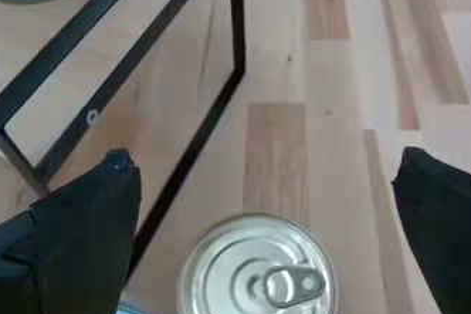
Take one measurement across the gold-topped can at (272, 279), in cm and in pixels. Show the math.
Actual size: about 8.4 cm
Endpoints: (182, 279), (334, 279)
Size in the image = 334 - 182 = 152 px
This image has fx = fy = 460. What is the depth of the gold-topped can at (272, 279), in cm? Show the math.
Distance from the camera = focal length * actual size / size in the image = 460 * 8.4 / 152 = 25.4 cm
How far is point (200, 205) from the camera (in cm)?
32.9
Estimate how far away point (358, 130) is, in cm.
35.9
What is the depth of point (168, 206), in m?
0.330
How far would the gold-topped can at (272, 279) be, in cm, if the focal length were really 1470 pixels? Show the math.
Distance from the camera = focal length * actual size / size in the image = 1470 * 8.4 / 152 = 81.2 cm
